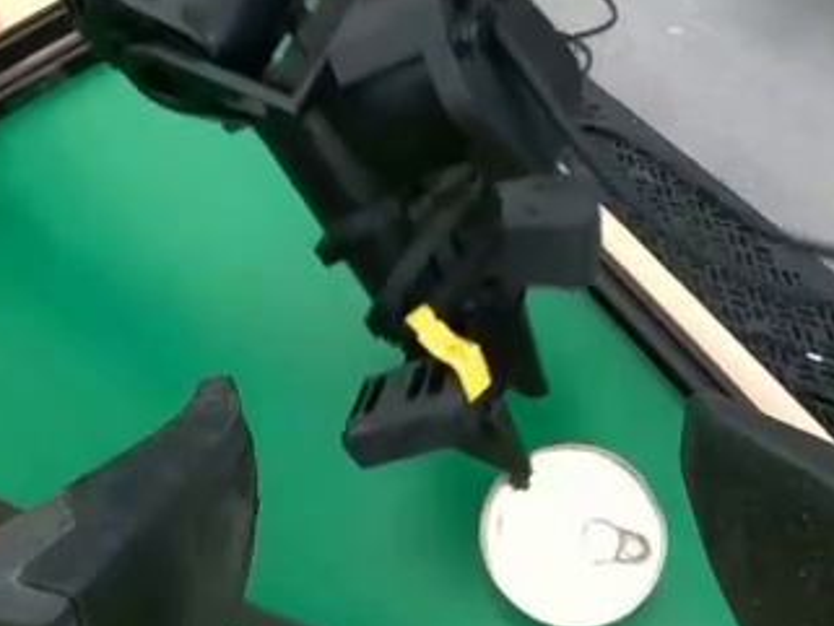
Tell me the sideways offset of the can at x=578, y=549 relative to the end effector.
0.072 m to the right
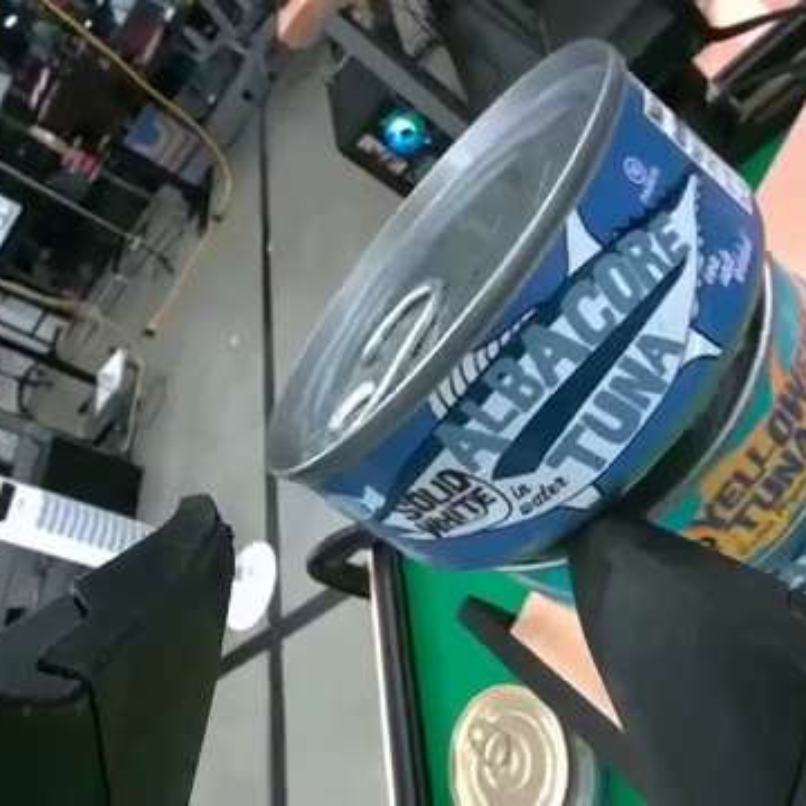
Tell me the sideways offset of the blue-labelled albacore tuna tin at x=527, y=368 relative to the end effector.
0.016 m to the right
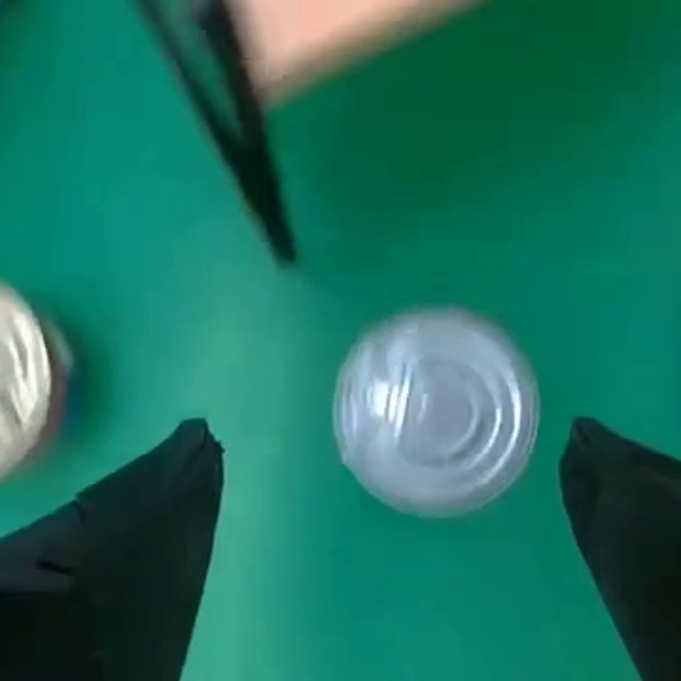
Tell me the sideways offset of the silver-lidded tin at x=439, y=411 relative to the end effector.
0.034 m to the right
